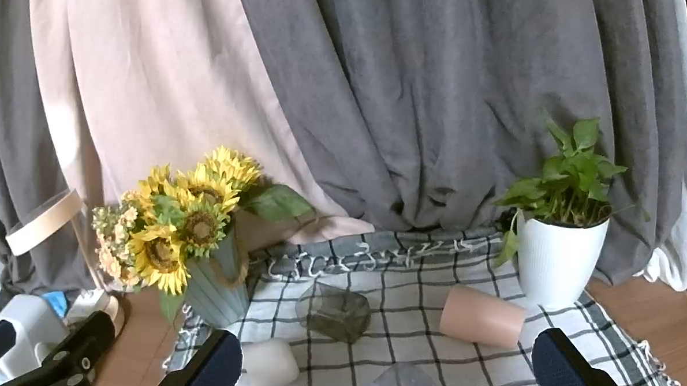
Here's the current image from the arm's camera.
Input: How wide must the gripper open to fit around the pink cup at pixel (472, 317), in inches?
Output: 2.6 in
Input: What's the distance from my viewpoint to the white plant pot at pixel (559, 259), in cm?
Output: 43.9 cm
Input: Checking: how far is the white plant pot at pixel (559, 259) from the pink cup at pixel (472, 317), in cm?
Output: 14.2 cm
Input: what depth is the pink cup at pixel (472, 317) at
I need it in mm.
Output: 440 mm
